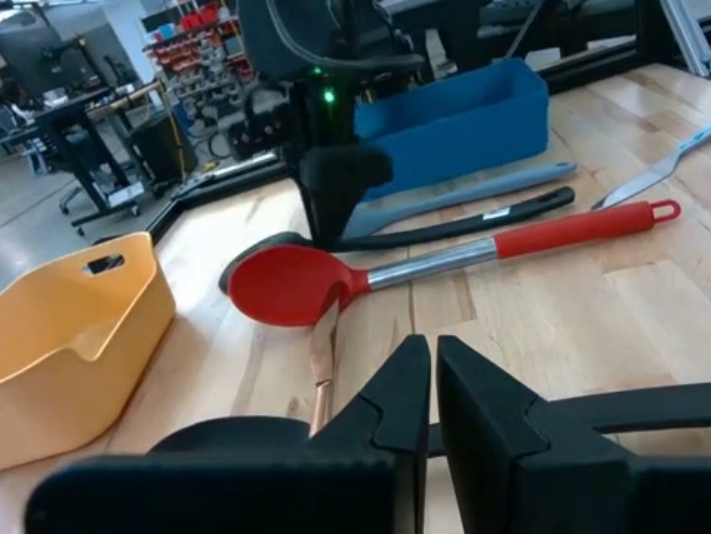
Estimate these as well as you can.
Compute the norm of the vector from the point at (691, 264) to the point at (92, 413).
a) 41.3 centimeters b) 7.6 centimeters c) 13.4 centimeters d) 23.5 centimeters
a) 41.3 centimeters
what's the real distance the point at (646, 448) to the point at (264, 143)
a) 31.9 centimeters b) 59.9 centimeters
a) 31.9 centimeters
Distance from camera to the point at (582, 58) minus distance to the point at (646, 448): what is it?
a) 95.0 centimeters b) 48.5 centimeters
b) 48.5 centimeters
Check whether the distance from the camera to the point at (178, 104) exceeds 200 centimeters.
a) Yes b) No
a) Yes
